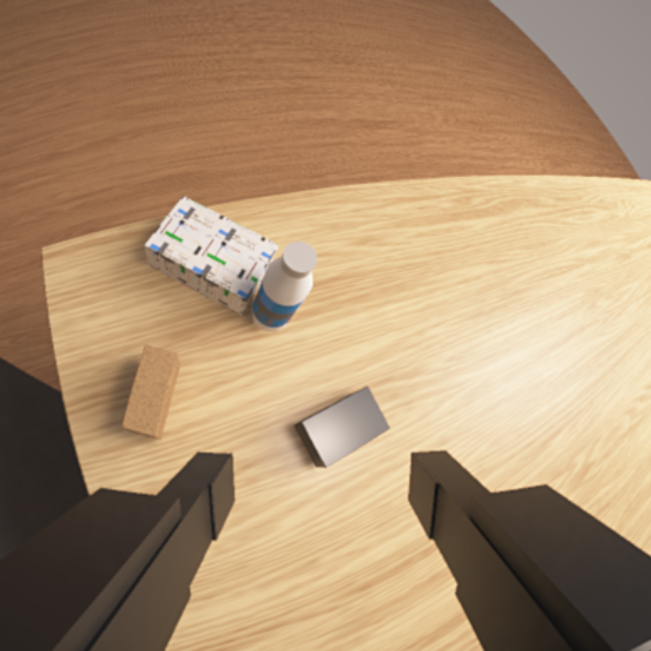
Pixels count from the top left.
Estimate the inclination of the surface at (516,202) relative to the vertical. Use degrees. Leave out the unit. 90
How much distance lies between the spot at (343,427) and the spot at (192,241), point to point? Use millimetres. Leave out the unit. 255
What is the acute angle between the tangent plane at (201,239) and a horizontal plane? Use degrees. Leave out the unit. 0
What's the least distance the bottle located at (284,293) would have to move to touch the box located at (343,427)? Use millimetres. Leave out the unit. 102
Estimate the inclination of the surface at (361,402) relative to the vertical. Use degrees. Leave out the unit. 90
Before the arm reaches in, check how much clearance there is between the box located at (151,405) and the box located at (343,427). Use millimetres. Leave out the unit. 134
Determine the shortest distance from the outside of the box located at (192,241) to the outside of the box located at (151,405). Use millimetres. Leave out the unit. 86
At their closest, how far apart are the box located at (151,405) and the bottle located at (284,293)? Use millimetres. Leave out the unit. 98
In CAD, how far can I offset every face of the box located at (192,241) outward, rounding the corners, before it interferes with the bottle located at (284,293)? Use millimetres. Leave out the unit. 5
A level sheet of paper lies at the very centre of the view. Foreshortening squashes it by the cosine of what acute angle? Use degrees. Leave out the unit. 27
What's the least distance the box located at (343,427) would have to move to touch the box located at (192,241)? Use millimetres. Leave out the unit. 136
